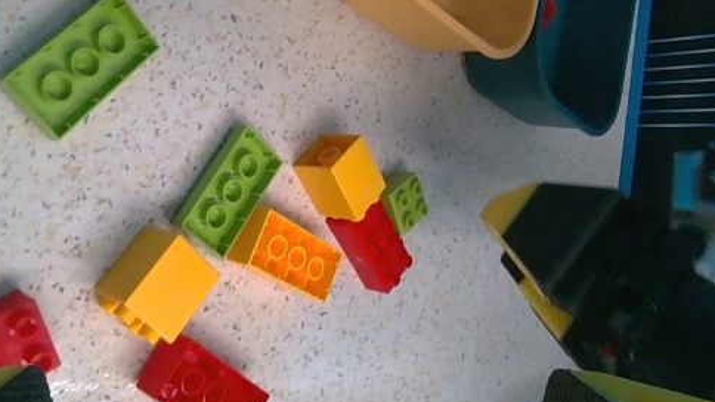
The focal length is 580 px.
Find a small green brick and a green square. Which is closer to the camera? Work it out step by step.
Small green brick: pixel (99, 50), depth ≈ 24.5 cm
Green square: pixel (217, 209), depth ≈ 29.2 cm
Compare the depths: 24.5 < 29.2
Answer: small green brick
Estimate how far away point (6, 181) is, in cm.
23.3
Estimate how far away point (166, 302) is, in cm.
25.0
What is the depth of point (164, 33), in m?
0.276
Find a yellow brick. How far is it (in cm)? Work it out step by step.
Position in the image: (155, 287)
Edge pixels: (125, 324), (190, 245)
Size in pixels = √((190 - 125)² + (324 - 245)²) = 102 px
Real size ≈ 4.3 cm
Depth = focal length × real size / size in pixels = 580 × 4.3 / 102 = 24.5 cm
